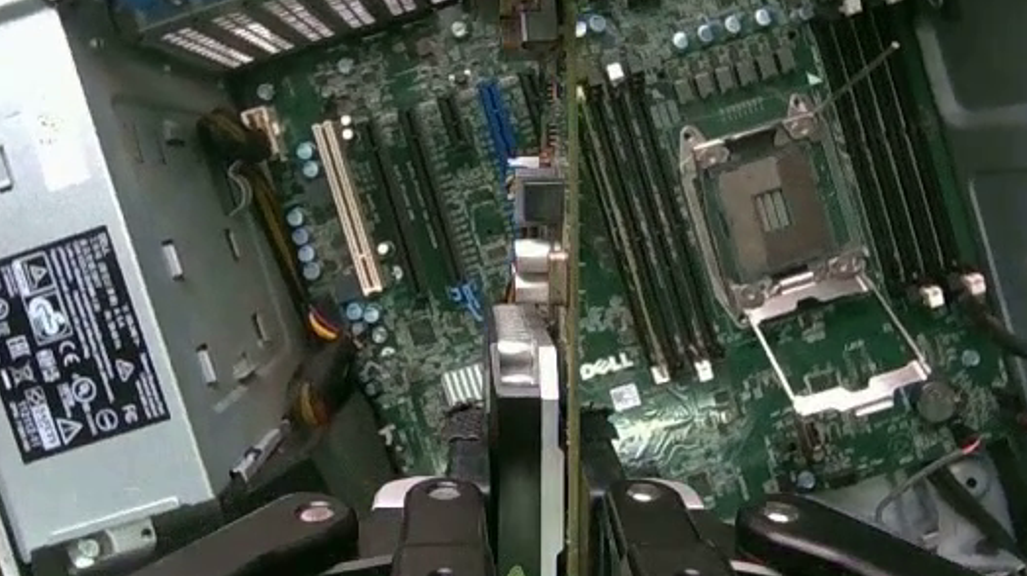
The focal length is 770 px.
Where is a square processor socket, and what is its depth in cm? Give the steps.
Position in the image: (765, 185)
Endpoints: (749, 130), (798, 302)
Span in pixels = sqrt((798 - 749)^2 + (302 - 130)^2) = 179 px
Real span ≈ 8.6 cm
Depth = focal length * real span / span in pixels = 770 * 8.6 / 179 = 37.0 cm
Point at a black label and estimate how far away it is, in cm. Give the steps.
Position in the image: (49, 306)
Endpoints: (33, 250), (96, 439)
Span in pixels = sqrt((96 - 33)^2 + (439 - 250)^2) = 199 px
Real span ≈ 6.3 cm
Depth = focal length * real span / span in pixels = 770 * 6.3 / 199 = 24.4 cm
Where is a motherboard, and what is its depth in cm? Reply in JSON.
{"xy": [761, 145], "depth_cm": 37.7}
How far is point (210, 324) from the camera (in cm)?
28.2
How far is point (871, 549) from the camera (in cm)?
9.1
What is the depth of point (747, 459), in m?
0.38
